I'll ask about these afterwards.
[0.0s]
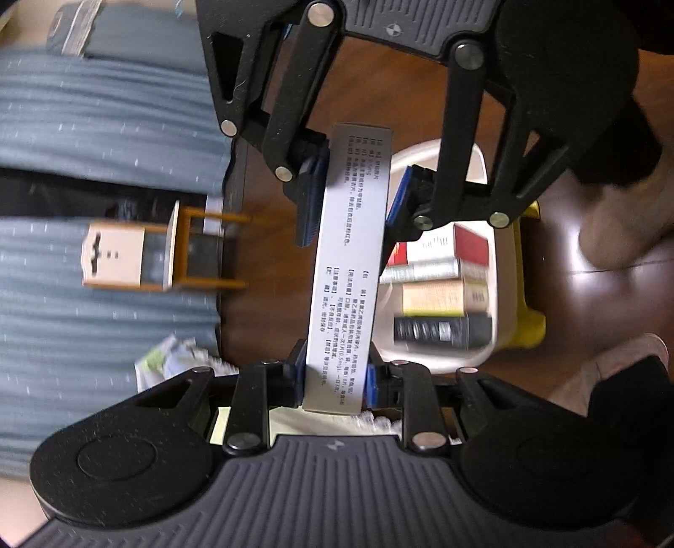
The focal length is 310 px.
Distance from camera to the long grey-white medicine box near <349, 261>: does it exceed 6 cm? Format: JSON {"answer": true}
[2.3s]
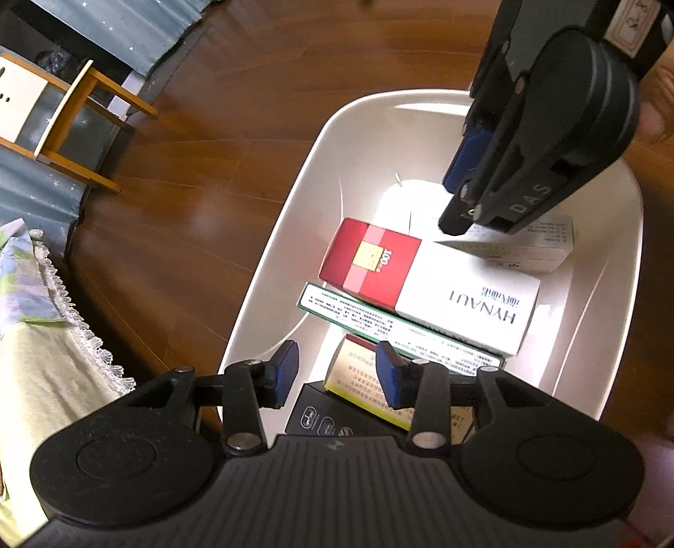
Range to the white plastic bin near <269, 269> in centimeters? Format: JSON {"answer_cm": 22.6}
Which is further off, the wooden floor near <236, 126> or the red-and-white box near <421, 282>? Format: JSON {"answer": "wooden floor"}
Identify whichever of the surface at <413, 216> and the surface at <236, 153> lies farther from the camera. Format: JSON {"answer": "surface at <236, 153>"}
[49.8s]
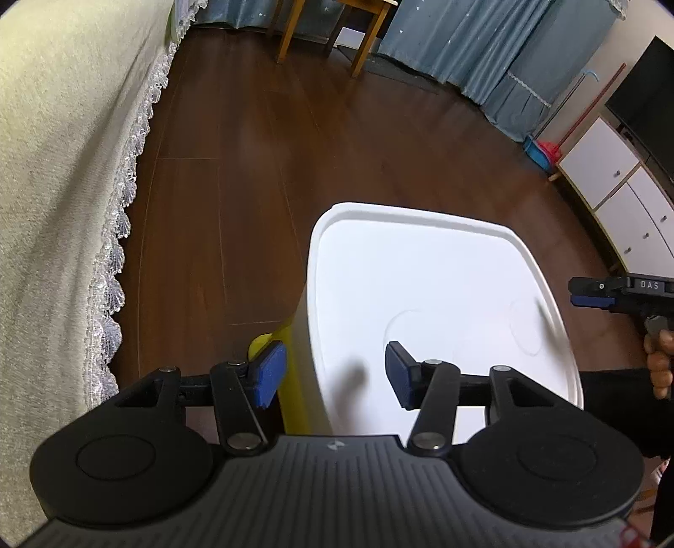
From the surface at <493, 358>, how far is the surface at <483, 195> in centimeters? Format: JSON {"answer_cm": 94.5}
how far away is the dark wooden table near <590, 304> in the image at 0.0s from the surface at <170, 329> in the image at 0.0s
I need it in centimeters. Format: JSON {"answer_cm": 194.8}
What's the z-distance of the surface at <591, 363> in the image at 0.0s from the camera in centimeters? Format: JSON {"answer_cm": 38.5}
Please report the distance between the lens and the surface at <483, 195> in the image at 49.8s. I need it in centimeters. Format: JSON {"answer_cm": 101.7}
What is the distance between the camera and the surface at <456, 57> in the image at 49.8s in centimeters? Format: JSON {"answer_cm": 154.8}
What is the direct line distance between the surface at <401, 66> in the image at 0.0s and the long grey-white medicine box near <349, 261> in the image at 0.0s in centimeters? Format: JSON {"answer_cm": 93.4}
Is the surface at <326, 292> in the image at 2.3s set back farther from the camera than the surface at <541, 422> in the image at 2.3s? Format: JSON {"answer": true}
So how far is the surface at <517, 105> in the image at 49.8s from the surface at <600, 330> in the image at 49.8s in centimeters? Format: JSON {"answer_cm": 146.8}
